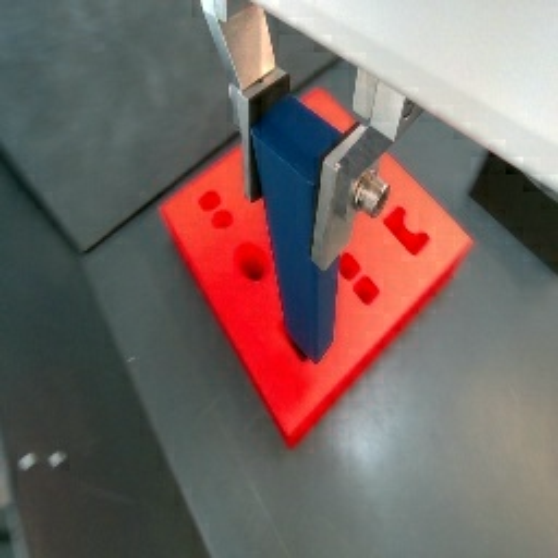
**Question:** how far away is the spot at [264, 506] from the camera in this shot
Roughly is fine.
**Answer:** 30 centimeters

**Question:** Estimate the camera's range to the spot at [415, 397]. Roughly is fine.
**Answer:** 33 centimeters

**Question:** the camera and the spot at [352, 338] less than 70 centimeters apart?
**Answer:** yes

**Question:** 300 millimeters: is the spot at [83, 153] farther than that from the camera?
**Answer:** yes

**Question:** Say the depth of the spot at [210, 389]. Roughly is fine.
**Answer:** 34 centimeters

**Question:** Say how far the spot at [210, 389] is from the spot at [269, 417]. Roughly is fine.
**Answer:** 6 centimeters

